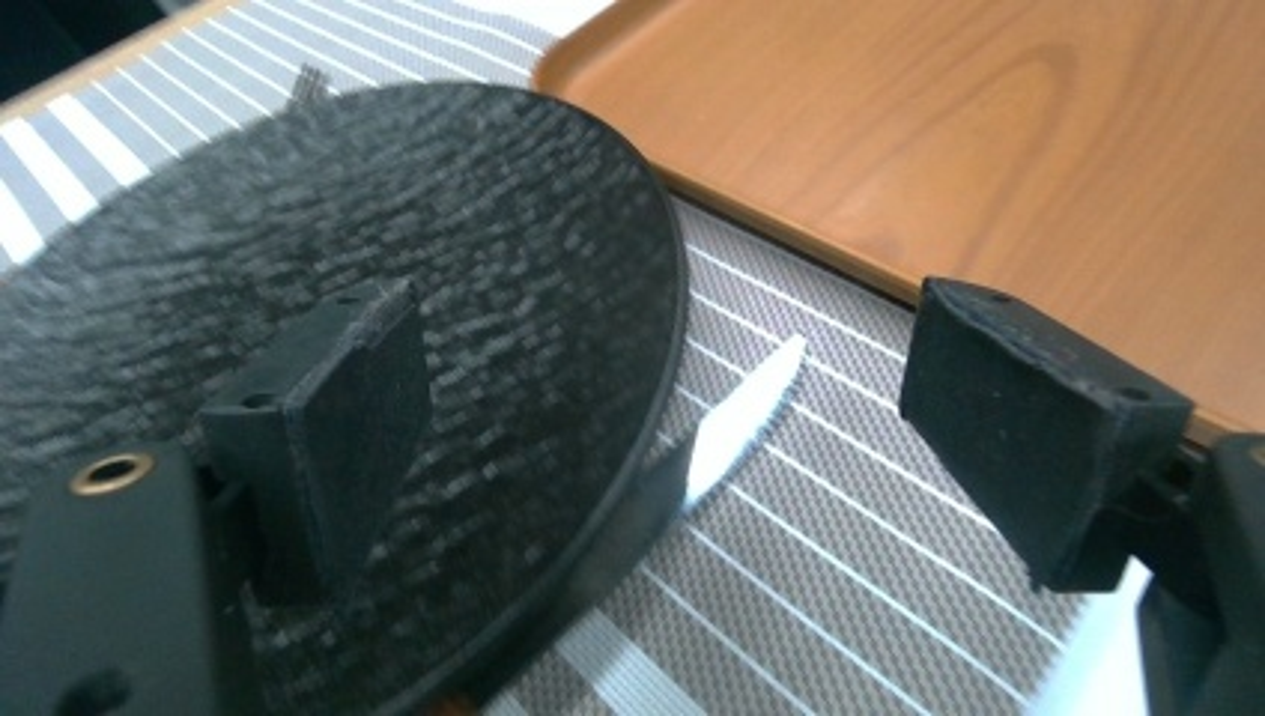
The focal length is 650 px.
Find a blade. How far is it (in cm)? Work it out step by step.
Location: (735, 422)
Edge pixels: (719, 404), (756, 434)
Size in the image = √((756 − 719)² + (434 − 404)²) = 48 px
True size ≈ 1.1 cm
Distance = focal length × true size / size in the image = 650 × 1.1 / 48 = 14.9 cm
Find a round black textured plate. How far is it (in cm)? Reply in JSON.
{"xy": [463, 186], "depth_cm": 19.8}
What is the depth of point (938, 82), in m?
0.199
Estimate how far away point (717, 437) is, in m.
0.149
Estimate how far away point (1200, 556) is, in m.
0.062
